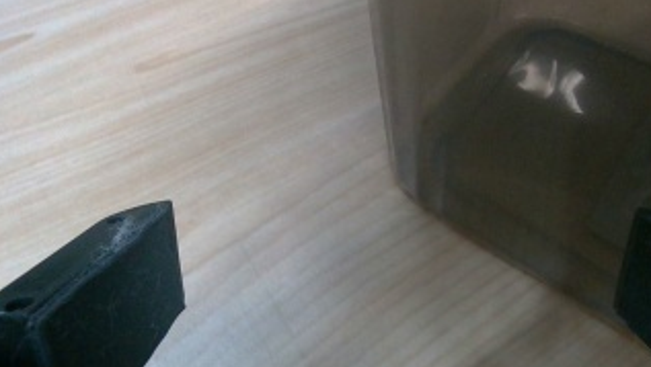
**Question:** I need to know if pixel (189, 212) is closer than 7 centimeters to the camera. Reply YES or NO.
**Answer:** NO

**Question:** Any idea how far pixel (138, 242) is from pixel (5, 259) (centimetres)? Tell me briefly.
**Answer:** Just about 11.5 centimeters.

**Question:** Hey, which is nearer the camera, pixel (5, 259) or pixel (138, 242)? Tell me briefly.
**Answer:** pixel (138, 242)

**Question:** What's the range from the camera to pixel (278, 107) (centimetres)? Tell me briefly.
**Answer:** The depth is 18.9 centimeters.

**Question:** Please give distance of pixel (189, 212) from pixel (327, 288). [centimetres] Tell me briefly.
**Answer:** About 5.8 centimeters apart.

